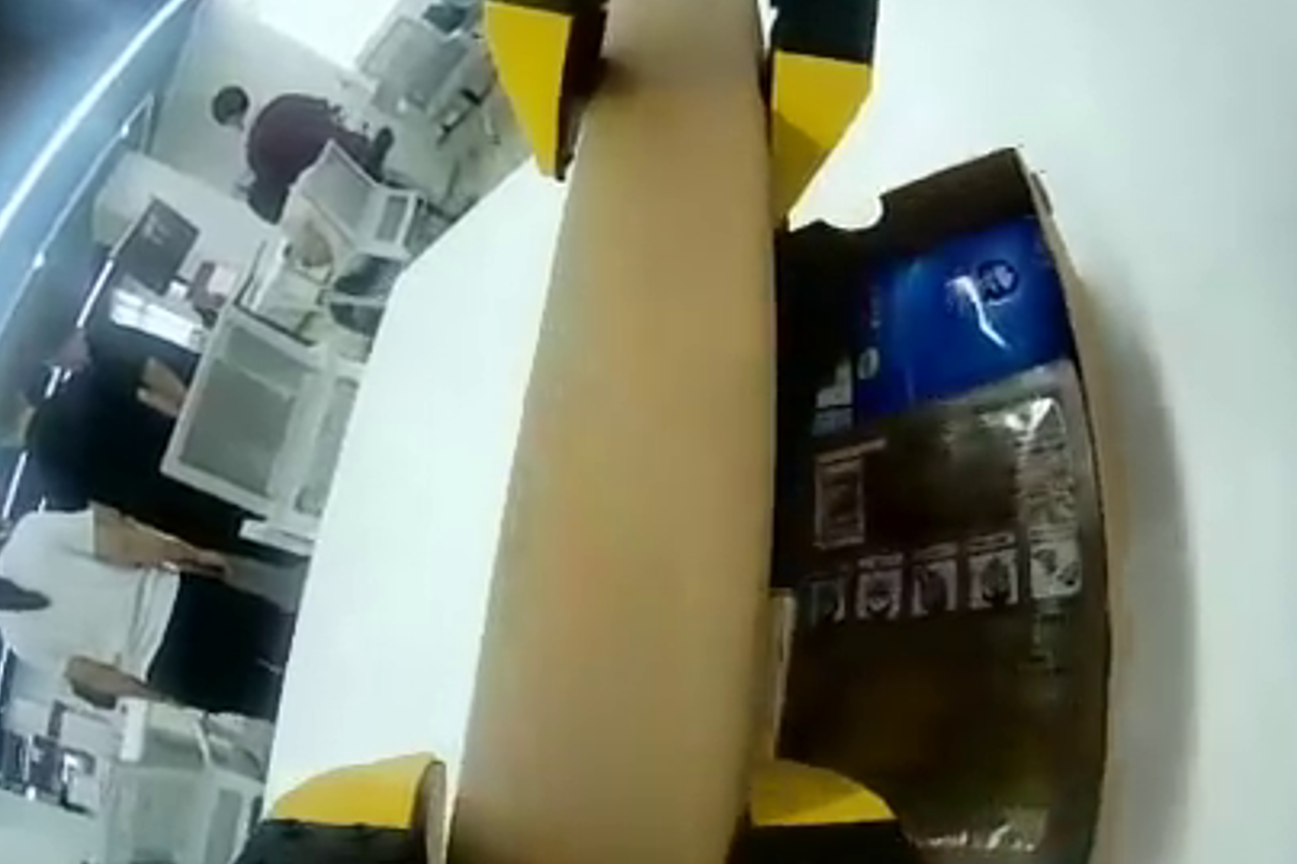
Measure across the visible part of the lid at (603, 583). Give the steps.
Actual span ≈ 4.0 cm
Endpoints: (496, 563), (765, 613)
Span in the image = sqrt((765 - 496)^2 + (613 - 563)^2) = 274 px
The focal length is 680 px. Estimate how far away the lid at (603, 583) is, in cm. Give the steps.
Distance from the camera = focal length * actual span / span in the image = 680 * 4.0 / 274 = 9.9 cm
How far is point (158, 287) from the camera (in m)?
2.873
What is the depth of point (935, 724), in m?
0.175
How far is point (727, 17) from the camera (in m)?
0.141
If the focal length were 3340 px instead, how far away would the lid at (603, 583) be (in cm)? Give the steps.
Distance from the camera = focal length * actual span / span in the image = 3340 * 4.0 / 274 = 48.8 cm
